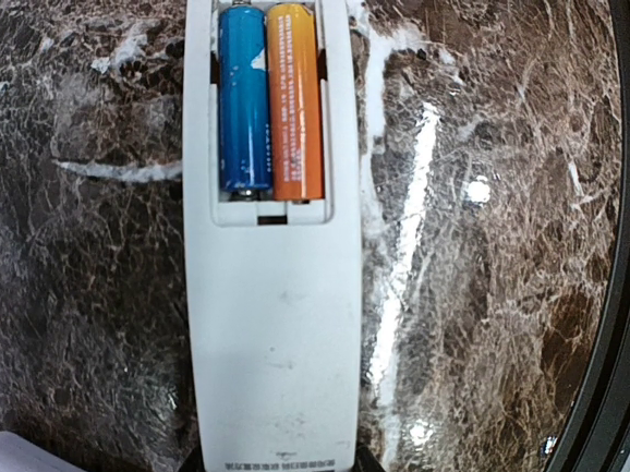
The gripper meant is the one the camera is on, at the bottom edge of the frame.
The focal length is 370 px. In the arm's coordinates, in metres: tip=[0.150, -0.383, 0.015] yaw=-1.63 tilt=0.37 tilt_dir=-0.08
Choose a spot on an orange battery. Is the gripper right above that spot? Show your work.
Orange battery: at (292, 48)
Spot straight below the gripper: (280, 453)
Offset right in the picture: about 0.004 m
Offset up in the picture: about 0.099 m
Picture right, in the arm's axes = (cos(yaw), sin(yaw)) = (cos(-1.63), sin(-1.63)) = (-0.059, -0.998)
Picture up, in the arm's axes = (-sin(yaw), cos(yaw)) = (0.998, -0.059)
Move = offset right * picture right + offset up * picture up = 0.004 * (-0.059, -0.998) + 0.099 * (0.998, -0.059) = (0.099, -0.010) m
Goal = tip + move = (0.150, -0.383) + (0.099, -0.010) = (0.249, -0.393) m
Distance to move = sqrt(0.099^2 + (-0.010)^2) = 0.100 m
Lined up (within 0.02 m)? 0.100 >= 0.02, so no
